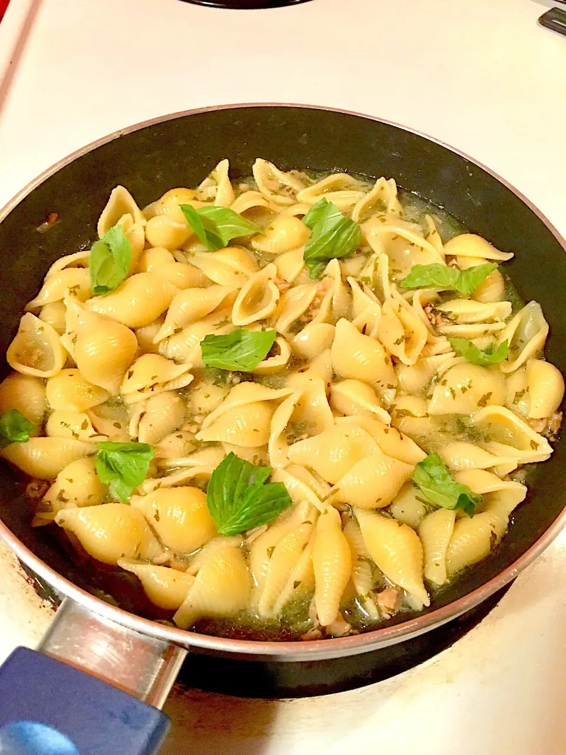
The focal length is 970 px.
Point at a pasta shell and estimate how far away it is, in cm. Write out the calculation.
Location: (331, 565)
Edge pixels: (326, 626), (331, 506)
Span in pixels = sqrt((331 - 326)**2 + (626 - 506)**2) = 120 px
Physical span ~ 4.3 cm
Distance from the camera = focal length * physical span / span in pixels = 970 * 4.3 / 120 = 34.8 cm
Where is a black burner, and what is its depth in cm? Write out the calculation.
Location: (316, 670)
Edge pixels: (40, 594), (497, 601)
Span in pixels = sqrt((497 - 40)**2 + (601 - 594)**2) = 457 px
Physical span ~ 16.9 cm
Distance from the camera = focal length * physical span / span in pixels = 970 * 16.9 / 457 = 35.9 cm
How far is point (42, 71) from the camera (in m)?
0.562
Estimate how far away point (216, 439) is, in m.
0.381
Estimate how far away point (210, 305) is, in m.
0.422
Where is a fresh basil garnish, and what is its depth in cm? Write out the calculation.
Location: (447, 277)
Edge pixels: (403, 278), (496, 268)
Span in pixels = sqrt((496 - 403)**2 + (278 - 268)**2) = 94 px
Physical span ~ 4.2 cm
Distance from the camera = focal length * physical span / span in pixels = 970 * 4.2 / 94 = 43.3 cm
